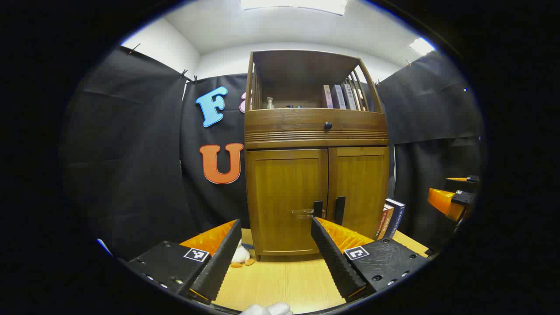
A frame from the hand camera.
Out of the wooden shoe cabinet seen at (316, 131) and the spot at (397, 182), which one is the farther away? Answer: The spot at (397, 182).
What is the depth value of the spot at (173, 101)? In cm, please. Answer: 68.3 centimetres.
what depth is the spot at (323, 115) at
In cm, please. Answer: 43.5 centimetres.
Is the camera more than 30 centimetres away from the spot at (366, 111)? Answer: Yes.
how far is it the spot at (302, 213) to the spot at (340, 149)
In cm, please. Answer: 27.8 centimetres.
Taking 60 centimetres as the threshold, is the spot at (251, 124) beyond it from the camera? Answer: No.
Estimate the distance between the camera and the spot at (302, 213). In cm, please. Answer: 44.4 centimetres.
